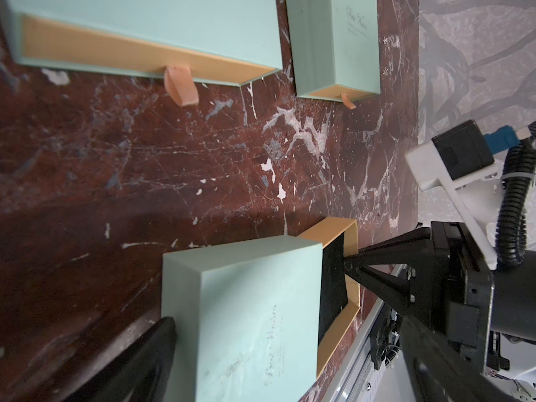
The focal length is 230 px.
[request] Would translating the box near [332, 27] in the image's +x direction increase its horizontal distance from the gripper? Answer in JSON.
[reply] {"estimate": true}
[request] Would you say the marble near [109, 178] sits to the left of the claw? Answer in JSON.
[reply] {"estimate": true}
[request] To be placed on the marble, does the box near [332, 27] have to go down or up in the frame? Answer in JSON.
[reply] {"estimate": "down"}
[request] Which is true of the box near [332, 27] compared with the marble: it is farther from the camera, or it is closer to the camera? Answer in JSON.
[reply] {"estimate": "farther"}
